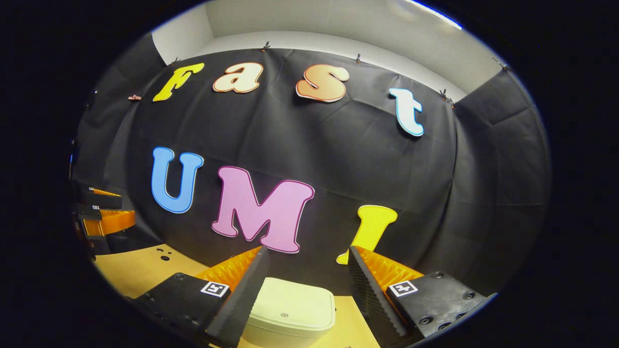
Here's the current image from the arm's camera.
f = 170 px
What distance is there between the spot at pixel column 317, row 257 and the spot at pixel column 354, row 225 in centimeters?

Approx. 19.0 cm.

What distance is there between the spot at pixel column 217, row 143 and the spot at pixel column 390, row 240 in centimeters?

Approx. 76.4 cm.

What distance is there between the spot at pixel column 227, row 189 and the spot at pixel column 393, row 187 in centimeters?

Approx. 58.6 cm.

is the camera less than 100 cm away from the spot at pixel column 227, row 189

Yes.

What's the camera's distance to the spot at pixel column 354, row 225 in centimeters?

Approx. 51.6 cm.

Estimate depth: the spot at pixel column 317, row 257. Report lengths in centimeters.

Approx. 52.4 cm.

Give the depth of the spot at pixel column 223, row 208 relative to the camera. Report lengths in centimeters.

Approx. 51.7 cm.

